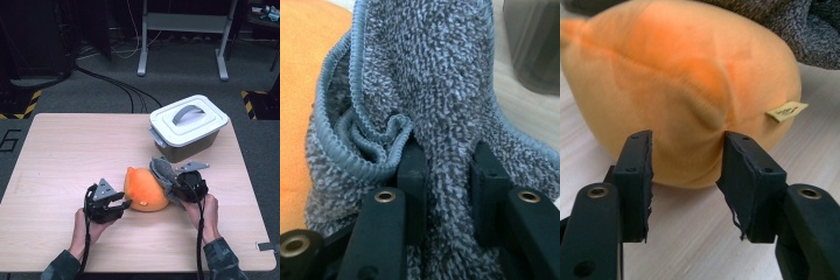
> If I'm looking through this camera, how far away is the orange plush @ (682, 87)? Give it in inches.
About 4.6 inches.
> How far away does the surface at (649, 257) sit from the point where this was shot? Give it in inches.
5.7 inches from the camera.
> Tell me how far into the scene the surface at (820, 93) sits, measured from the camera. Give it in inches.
Depth: 10.6 inches.
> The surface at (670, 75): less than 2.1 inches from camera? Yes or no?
no
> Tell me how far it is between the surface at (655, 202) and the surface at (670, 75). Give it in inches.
They're about 3.4 inches apart.
